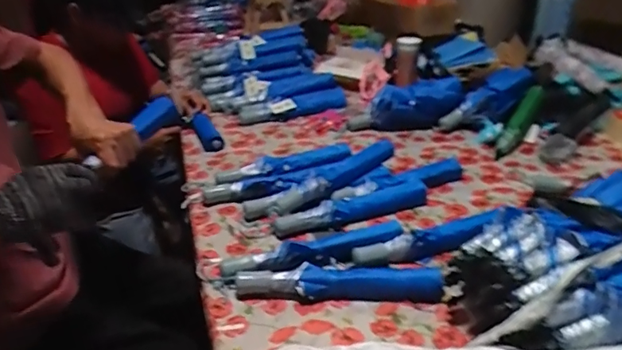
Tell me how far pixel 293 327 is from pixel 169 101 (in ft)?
1.518

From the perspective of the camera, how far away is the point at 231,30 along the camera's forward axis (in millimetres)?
2180

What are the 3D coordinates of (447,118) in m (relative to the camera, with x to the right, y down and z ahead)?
(0.376, -0.154, 1.317)

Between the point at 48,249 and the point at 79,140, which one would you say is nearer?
the point at 79,140

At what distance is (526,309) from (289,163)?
63.7cm

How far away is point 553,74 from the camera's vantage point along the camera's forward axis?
1.436 m

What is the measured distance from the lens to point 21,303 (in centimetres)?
74.3

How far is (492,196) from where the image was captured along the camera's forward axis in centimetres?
104.3

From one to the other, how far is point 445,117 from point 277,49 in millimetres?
643

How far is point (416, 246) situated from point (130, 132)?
1.724 feet

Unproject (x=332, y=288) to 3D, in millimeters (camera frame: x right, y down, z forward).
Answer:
(35, 183, 771)

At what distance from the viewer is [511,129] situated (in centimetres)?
121.4

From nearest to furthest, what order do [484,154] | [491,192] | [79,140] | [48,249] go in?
[79,140] → [48,249] → [491,192] → [484,154]

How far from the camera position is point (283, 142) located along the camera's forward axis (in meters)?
1.252

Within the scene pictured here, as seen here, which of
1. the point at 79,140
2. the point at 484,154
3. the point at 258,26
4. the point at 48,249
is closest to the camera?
the point at 79,140

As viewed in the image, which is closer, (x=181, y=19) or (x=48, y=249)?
(x=48, y=249)

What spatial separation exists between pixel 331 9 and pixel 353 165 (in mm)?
1344

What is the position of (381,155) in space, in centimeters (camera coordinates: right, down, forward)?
(15.7, -4.3, 106.7)

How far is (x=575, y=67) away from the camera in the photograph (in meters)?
1.438

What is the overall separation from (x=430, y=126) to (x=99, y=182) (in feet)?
2.938

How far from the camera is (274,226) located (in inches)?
36.55

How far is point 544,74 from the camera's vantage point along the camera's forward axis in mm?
1391

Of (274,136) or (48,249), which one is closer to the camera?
(48,249)
